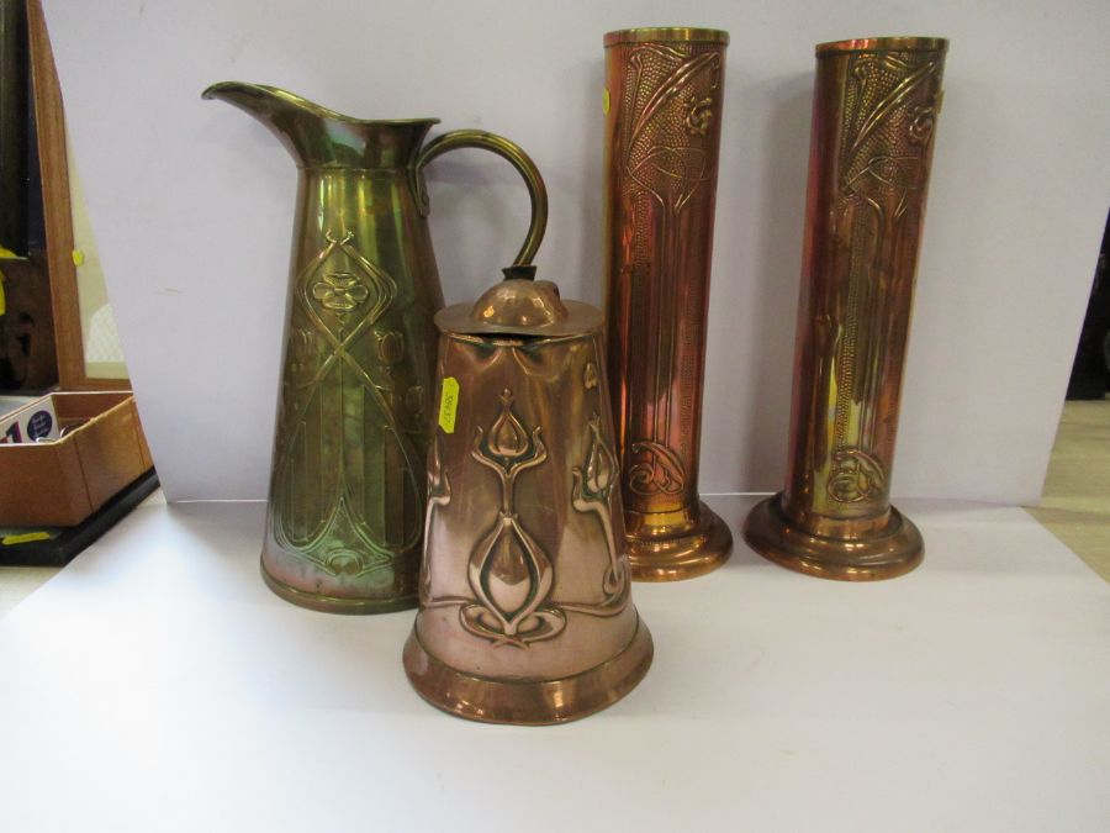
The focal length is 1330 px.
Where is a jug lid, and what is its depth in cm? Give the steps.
Pixel: (519, 310)
Endpoints: (435, 314), (600, 310)
Size in the image = sqrt((600 - 435)^2 + (314 - 310)^2) = 165 px
Real size: about 8.1 cm
Distance = focal length * real size / size in the image = 1330 * 8.1 / 165 = 65.3 cm
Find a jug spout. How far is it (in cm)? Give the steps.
Pixel: (327, 128)
Endpoints: (204, 94), (416, 153)
Size in the image = sqrt((416 - 204)^2 + (153 - 94)^2) = 220 px
Real size: about 11.9 cm
Distance = focal length * real size / size in the image = 1330 * 11.9 / 220 = 71.9 cm
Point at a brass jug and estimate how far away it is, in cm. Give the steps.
Pixel: (355, 352)
Endpoints: (344, 611), (370, 122)
Size in the image = sqrt((370 - 344)^2 + (611 - 122)^2) = 490 px
Real size: about 27.6 cm
Distance = focal length * real size / size in the image = 1330 * 27.6 / 490 = 74.9 cm
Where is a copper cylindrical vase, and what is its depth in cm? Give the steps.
Pixel: (664, 284)
Endpoints: (660, 29), (664, 576)
Size in the image = sqrt((664 - 660)^2 + (576 - 29)^2) = 547 px
Real size: about 31.9 cm
Distance = focal length * real size / size in the image = 1330 * 31.9 / 547 = 77.6 cm
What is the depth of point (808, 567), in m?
0.823
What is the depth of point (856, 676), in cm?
72.0
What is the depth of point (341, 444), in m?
0.754
